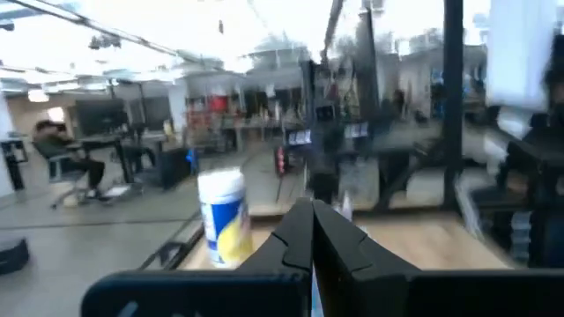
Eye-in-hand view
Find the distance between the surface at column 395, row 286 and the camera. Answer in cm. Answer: Maybe 4.2 cm.
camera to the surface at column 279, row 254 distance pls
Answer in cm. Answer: Roughly 6.5 cm.
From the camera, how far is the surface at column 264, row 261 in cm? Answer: Approximately 6.2 cm.
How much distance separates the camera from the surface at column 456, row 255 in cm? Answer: I'd estimate 58.9 cm.
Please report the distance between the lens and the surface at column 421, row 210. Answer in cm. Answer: 80.0 cm from the camera.
